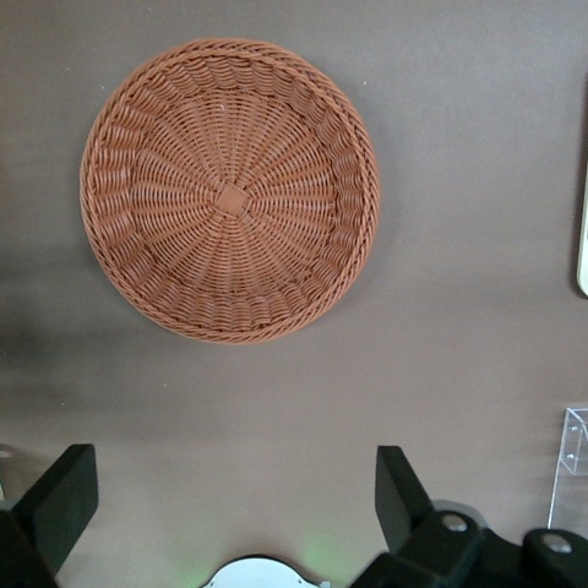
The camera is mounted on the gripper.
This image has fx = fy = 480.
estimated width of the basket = 29.0 centimeters
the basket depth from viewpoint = 49.1 centimeters
